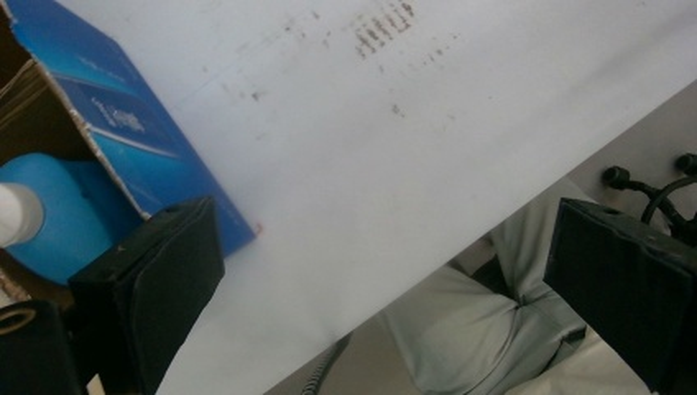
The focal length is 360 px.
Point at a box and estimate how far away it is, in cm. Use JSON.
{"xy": [124, 130], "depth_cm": 24.5}
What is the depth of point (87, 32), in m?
0.30
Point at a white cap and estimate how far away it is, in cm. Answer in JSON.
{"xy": [17, 214], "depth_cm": 17.9}
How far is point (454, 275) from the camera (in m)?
0.56
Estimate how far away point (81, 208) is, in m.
0.21
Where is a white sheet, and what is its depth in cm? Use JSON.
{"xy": [346, 148], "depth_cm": 37.1}
